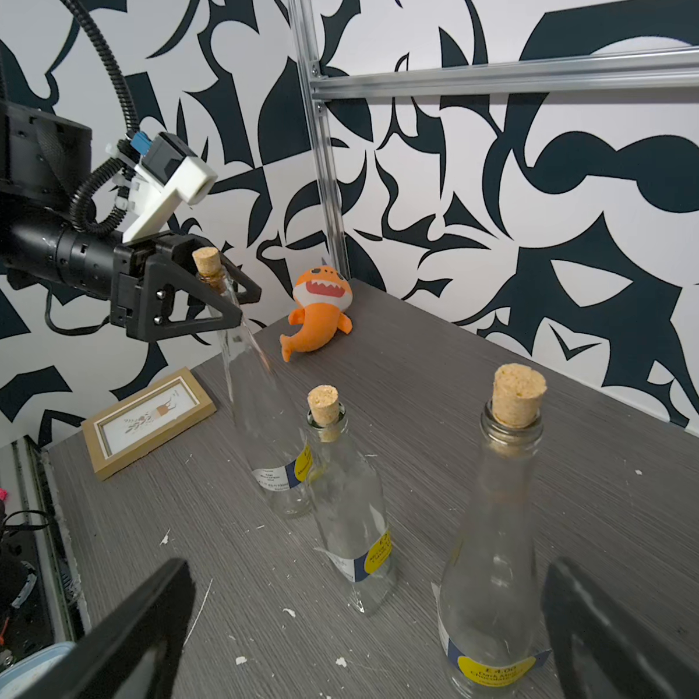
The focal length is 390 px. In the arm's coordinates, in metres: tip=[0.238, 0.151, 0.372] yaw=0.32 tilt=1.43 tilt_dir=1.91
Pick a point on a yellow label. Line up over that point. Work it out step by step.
Yellow label: at (381, 549)
Where the gripper would land: below the picture
Offset right in the picture ≈ -0.026 m
Offset up in the picture ≈ 0.155 m
Picture right, in the arm's axes = (cos(yaw), sin(yaw)) = (cos(0.32), sin(0.32)) = (0.949, 0.315)
Picture up, in the arm's axes = (-sin(yaw), cos(yaw)) = (-0.315, 0.949)
Move = offset right * picture right + offset up * picture up = -0.026 * (0.949, 0.315) + 0.155 * (-0.315, 0.949) = (-0.073, 0.139) m
Goal = tip + move = (0.238, 0.151) + (-0.073, 0.139) = (0.165, 0.290) m
Length of the move = sqrt((-0.073)^2 + 0.139^2) = 0.157 m
Lined up before the move (within 0.02 m)? 0.157 >= 0.02, so no
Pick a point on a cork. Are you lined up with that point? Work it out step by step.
Cork: at (521, 384)
Where the gripper would land: below the picture
Offset right in the picture ≈ 0.061 m
Offset up in the picture ≈ 0.084 m
Picture right, in the arm's axes = (cos(yaw), sin(yaw)) = (cos(0.32), sin(0.32)) = (0.949, 0.315)
Picture up, in the arm's axes = (-sin(yaw), cos(yaw)) = (-0.315, 0.949)
Move = offset right * picture right + offset up * picture up = 0.061 * (0.949, 0.315) + 0.084 * (-0.315, 0.949) = (0.031, 0.099) m
Goal = tip + move = (0.238, 0.151) + (0.031, 0.099) = (0.269, 0.250) m
Length of the move = sqrt(0.031^2 + 0.099^2) = 0.104 m
Lined up (within 0.02 m)? 0.104 >= 0.02, so no
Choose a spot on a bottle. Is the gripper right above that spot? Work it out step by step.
Bottle: at (346, 489)
Where the gripper would land: below the picture
Offset right in the picture ≈ -0.044 m
Offset up in the picture ≈ 0.149 m
Picture right, in the arm's axes = (cos(yaw), sin(yaw)) = (cos(0.32), sin(0.32)) = (0.949, 0.315)
Picture up, in the arm's axes = (-sin(yaw), cos(yaw)) = (-0.315, 0.949)
Move = offset right * picture right + offset up * picture up = -0.044 * (0.949, 0.315) + 0.149 * (-0.315, 0.949) = (-0.089, 0.128) m
Goal = tip + move = (0.238, 0.151) + (-0.089, 0.128) = (0.149, 0.279) m
Length of the move = sqrt((-0.089)^2 + 0.128^2) = 0.156 m
Lined up (within 0.02 m)? 0.156 >= 0.02, so no
